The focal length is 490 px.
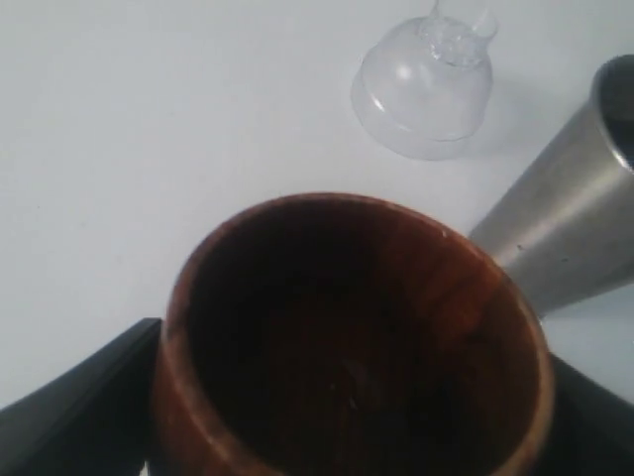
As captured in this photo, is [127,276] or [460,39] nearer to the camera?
[127,276]

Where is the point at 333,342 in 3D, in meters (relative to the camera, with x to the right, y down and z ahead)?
(0.005, 0.034, 0.130)

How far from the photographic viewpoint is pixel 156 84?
29.6 cm

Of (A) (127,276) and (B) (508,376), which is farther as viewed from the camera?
(A) (127,276)

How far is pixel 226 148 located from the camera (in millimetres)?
285

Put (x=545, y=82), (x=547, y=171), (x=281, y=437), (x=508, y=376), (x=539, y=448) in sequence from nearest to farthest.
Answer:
(x=539, y=448) → (x=508, y=376) → (x=281, y=437) → (x=547, y=171) → (x=545, y=82)

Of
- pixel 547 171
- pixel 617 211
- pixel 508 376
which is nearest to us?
pixel 508 376

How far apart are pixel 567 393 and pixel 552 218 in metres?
0.144

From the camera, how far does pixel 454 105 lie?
0.292 metres

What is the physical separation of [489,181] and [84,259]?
24.6cm

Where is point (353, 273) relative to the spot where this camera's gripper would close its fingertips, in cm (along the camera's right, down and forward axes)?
(0.7, -1.8, -0.2)

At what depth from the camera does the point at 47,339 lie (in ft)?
0.686

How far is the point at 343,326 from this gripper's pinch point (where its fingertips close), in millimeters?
10

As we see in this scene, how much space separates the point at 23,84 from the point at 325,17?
8.28 inches

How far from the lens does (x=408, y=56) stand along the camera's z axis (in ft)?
0.950

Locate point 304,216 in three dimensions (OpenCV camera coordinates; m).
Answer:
(-0.002, 0.000, 0.106)

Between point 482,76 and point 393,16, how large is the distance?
130 mm

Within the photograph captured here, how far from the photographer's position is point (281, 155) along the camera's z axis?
293mm

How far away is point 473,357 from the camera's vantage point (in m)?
0.103

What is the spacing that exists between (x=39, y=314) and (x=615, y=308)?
31.0cm

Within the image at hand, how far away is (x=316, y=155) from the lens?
0.983 feet

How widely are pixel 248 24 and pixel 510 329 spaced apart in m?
0.308

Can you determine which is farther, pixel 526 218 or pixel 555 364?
pixel 526 218

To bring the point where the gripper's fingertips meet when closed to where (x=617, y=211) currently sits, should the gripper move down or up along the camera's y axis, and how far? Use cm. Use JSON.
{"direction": "up", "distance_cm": 3.4}

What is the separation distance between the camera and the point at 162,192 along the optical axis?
25.9 cm

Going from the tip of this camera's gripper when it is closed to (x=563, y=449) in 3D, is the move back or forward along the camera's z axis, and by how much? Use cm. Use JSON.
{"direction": "back", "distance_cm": 3.9}

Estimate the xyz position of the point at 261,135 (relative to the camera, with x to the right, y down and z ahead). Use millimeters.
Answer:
(-33, -49, 297)
